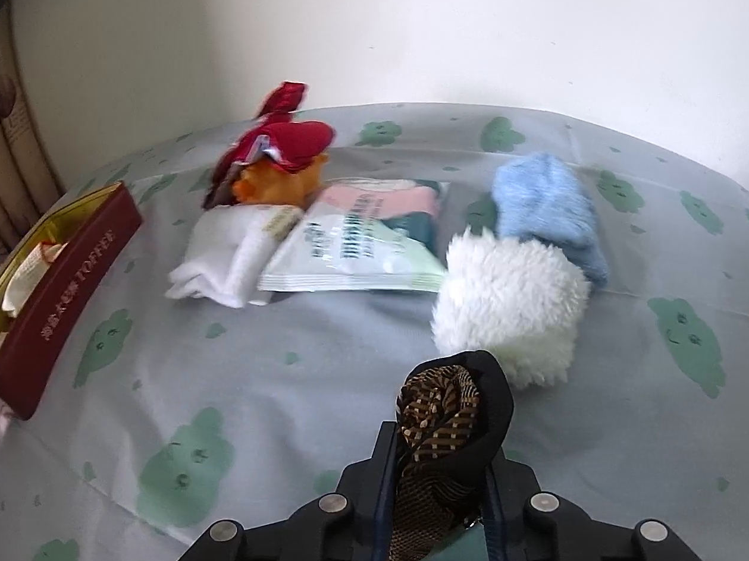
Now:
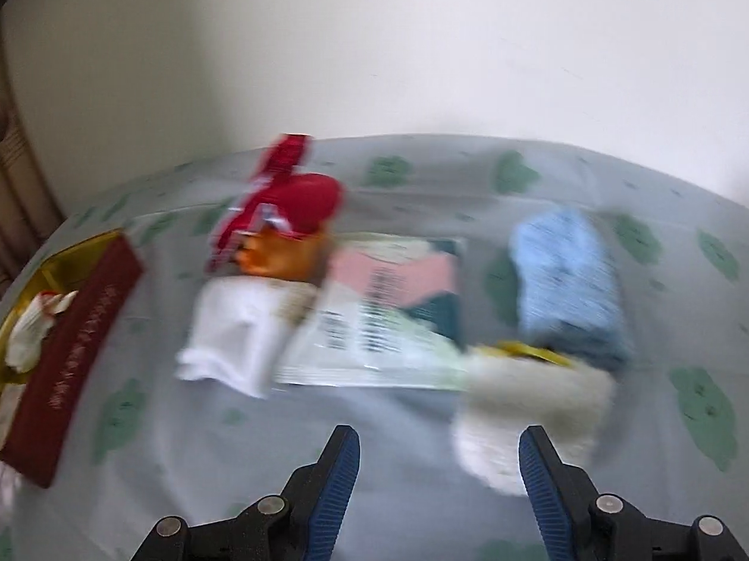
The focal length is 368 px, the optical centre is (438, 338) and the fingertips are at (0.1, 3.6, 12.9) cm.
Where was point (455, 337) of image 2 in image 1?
[431, 246]
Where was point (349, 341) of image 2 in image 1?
[328, 249]
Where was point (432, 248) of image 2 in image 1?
[415, 184]
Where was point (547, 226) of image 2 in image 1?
[525, 165]
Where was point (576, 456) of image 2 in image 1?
[547, 357]
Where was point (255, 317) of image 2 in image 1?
[243, 235]
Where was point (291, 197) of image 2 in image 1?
[286, 131]
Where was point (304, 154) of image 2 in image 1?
[301, 101]
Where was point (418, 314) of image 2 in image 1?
[395, 224]
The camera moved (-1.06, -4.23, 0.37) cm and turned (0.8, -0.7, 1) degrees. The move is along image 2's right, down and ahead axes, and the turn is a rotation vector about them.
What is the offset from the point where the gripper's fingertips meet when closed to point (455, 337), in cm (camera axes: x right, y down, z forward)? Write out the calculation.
Match in image 1: (431, 246)
Lens distortion: small
With the camera's turn undone = (431, 246) rotated by (-0.8, 0.7, -1) degrees = (434, 252)
Disparity in y = 252 - 337 = -85 px
Pixels from centre = 252 - 338 = -86 px
Depth = (focal length * move down - pixels from centre * move ahead) / disparity = (368 * (-4.23) - (-86) * 0.37) / (-85) = (-1556.64 - (-31.82)) / (-85) = -1524.82 / (-85) = 17.9 cm
Right of the camera = (x - centre x) * depth / focal length = (455 - 438) * 17.9 / 368 = 0.8 cm
Down from the camera = (y - centre y) * depth / focal length = (337 - 338) * 17.9 / 368 = 0.0 cm
From the fingertips = (right, down, depth) - fingertips = (0.8, 0.0, 17.9) - (0.1, 3.6, 12.9) = (0.7, -3.6, 5.0) cm
Between the fingers? no
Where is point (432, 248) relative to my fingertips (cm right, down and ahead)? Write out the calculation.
Match in image 1: (415, 184)
Lens distortion: too large to triangulate
Estimated depth: about 22.3 cm
Right of the camera: about -0.3 cm
Down from the camera: about -5.6 cm
From the fingertips = (right, down, depth) - fingertips = (-0.3, -5.6, 22.3) - (0.1, 3.6, 12.9) = (-0.4, -9.2, 9.4) cm
Between the fingers? no
